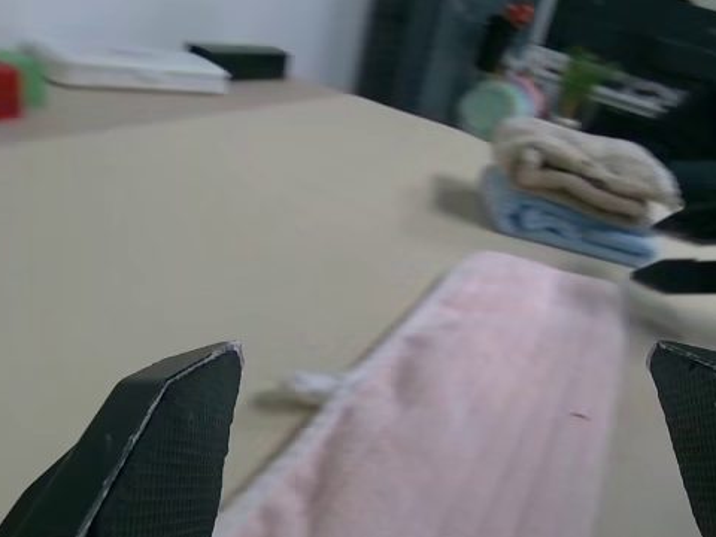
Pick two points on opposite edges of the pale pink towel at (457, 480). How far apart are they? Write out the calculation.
Physical span ≈ 12.8 cm
Edge pixels: (287, 451), (595, 504)
Apparent span = √((595 - 287)² + (504 - 451)²) = 313 px
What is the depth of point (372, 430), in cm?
24.4
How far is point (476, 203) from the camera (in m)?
0.582
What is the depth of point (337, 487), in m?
0.212
